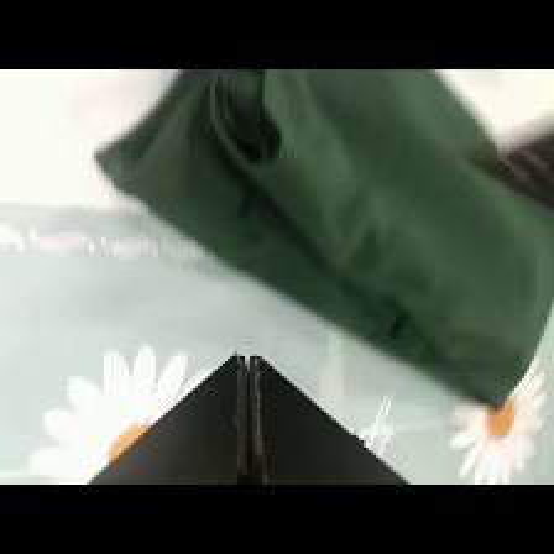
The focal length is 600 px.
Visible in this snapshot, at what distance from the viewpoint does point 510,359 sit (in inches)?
16.84

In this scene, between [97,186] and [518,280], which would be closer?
[97,186]

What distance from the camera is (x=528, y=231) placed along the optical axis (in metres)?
0.42

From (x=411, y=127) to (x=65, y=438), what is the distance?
27.7 cm

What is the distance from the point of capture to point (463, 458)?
46.6cm

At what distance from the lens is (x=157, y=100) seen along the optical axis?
314 millimetres

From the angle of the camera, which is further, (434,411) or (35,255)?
(434,411)

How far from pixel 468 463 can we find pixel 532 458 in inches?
3.27

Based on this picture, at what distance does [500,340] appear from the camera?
0.42 m

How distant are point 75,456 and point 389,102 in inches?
10.90

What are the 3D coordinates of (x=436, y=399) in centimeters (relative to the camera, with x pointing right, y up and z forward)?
(13.4, -8.5, 44.5)

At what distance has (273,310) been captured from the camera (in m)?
0.36

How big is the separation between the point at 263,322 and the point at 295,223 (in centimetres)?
6.4

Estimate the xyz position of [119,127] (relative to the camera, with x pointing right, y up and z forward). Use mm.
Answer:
(-71, 82, 305)

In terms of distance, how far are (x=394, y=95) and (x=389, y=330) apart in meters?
0.15

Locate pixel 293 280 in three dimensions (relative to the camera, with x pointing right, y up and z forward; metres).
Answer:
(0.021, 0.004, 0.366)

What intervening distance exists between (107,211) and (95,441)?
12.1cm

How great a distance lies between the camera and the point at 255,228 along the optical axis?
344mm

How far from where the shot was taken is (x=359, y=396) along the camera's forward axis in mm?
406

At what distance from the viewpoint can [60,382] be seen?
301 millimetres
